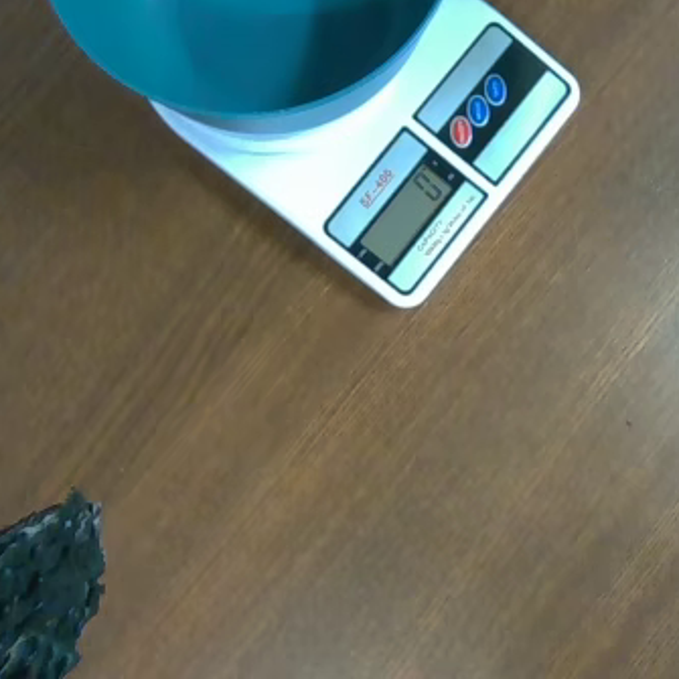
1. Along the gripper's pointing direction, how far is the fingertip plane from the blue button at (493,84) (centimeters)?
28.6
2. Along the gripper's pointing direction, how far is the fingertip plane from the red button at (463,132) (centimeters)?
27.2
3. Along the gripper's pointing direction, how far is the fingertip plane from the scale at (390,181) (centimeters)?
25.6
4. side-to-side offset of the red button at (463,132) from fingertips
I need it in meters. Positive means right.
+0.024
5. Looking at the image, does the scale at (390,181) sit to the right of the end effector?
Nope
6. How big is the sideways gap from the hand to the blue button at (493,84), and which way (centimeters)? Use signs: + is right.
+4.0
